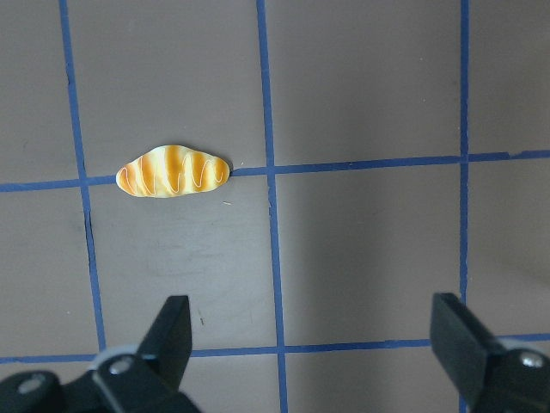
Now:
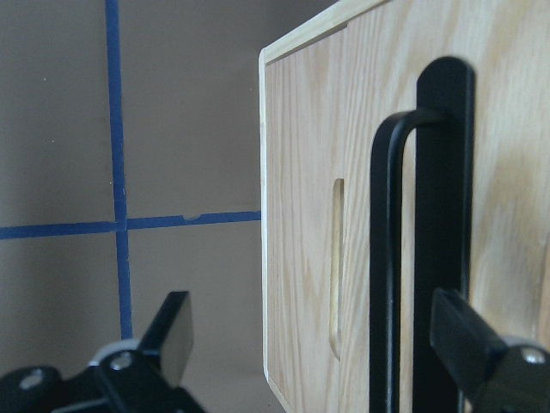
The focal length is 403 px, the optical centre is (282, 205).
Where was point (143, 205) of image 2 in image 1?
[480, 144]
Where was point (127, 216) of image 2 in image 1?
[468, 152]
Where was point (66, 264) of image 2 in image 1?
[427, 186]
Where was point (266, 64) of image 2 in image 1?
out of view
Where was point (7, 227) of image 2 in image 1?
[394, 159]
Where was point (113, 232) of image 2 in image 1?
[458, 164]
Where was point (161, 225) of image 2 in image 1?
[492, 159]
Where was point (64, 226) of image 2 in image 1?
[427, 159]
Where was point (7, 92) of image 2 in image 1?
[399, 70]
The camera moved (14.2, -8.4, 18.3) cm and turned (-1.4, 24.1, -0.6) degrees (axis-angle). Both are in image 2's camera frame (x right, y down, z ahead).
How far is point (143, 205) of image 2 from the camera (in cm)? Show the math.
In image 1: (480, 144)
Lens distortion: small
Corrected for the turn = (480, 144) rotated by (1.4, -24.1, 0.6) degrees = (297, 142)
Parallax in x = 297 − 143 = 154 px
Pixels from centre = 297 − 282 = 15 px
Depth = (focal length × move right − pixels from centre × move ahead) / parallax = (403 × 14.2 − 15 × 18.3) / 154 = (5722.6 − 274.5) / 154 = 5448.1 / 154 = 35.4 cm
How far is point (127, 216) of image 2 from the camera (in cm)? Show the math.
In image 1: (468, 152)
Lens distortion: small
Corrected for the turn = (468, 152) rotated by (1.4, -24.1, 0.6) degrees = (288, 148)
Parallax in x = 288 − 127 = 161 px
Pixels from centre = 288 − 282 = 6 px
Depth = (focal length × move right − pixels from centre × move ahead) / parallax = (403 × 14.2 − 6 × 18.3) / 161 = (5722.6 − 109.8) / 161 = 5612.8 / 161 = 34.9 cm
